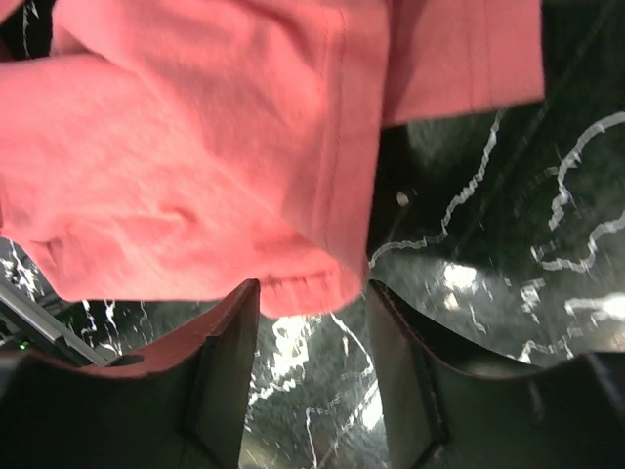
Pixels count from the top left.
Pixel (256, 56) lies at roughly 12.5 cm from the camera.
In this image, the depth of pixel (62, 312) is roughly 37.4 cm.
Of pixel (92, 297) and pixel (230, 302), the shallower in depth is pixel (230, 302).
From the viewpoint of this photo, pixel (31, 27) is 21.7 cm away.
